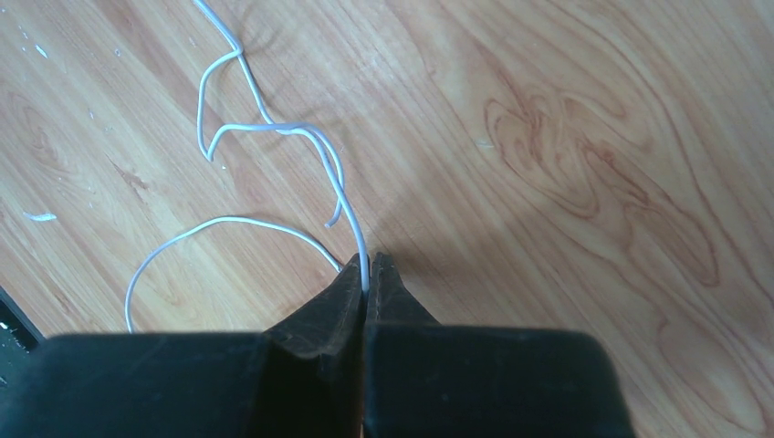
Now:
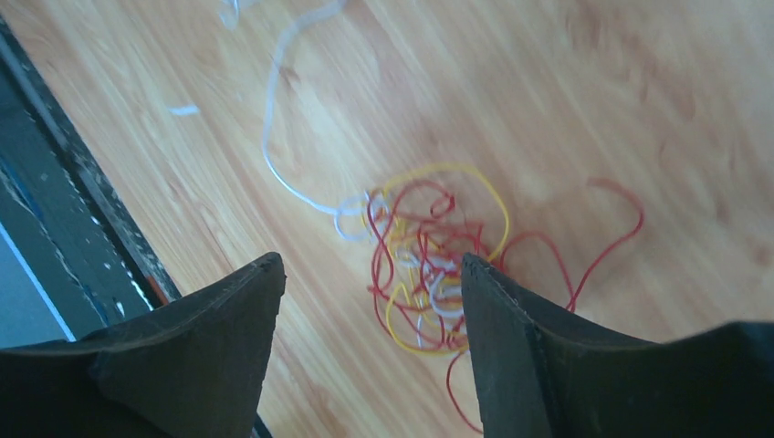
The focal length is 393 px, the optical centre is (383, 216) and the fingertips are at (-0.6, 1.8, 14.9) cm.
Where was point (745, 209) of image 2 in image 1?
out of view
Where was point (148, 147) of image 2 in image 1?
[23, 254]
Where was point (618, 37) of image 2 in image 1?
[575, 142]
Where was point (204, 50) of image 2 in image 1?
[38, 147]
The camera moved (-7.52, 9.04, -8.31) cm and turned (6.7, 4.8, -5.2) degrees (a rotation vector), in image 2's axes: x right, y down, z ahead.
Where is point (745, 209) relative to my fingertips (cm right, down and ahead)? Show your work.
Same point in image 1: out of view, so can't triangulate
Estimated depth ≈ 19.8 cm
Right of the camera ≈ 18.5 cm
Down from the camera ≈ -0.4 cm
Offset = (right, down, depth) - fingertips = (18.5, -0.4, 19.8) - (-0.6, 1.8, 14.9) = (19.1, -2.2, 4.9) cm
Between the fingers? no
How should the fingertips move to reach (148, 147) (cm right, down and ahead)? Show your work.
Same point in image 1: (23, 254)
Lens distortion: small
With the camera's turn undone = (23, 254) rotated by (-6.7, -4.8, 5.2) degrees = (-53, 268)
Disparity in x = -53 - 148 = -201 px
Pixels from centre = -53 - 383 = -436 px
Depth = (focal length * move right - pixels from centre * move ahead) / disparity = (393 * (-7.52) - (-436) * (-8.31)) / (-201) = (-2955.36 - 3623.16) / (-201) = -6578.52 / (-201) = 32.7 cm
Right of the camera ≈ -19.8 cm
Down from the camera ≈ -5.8 cm
Offset = (right, down, depth) - fingertips = (-19.8, -5.8, 32.7) - (-0.6, 1.8, 14.9) = (-19.2, -7.6, 17.8) cm
Between the fingers? no
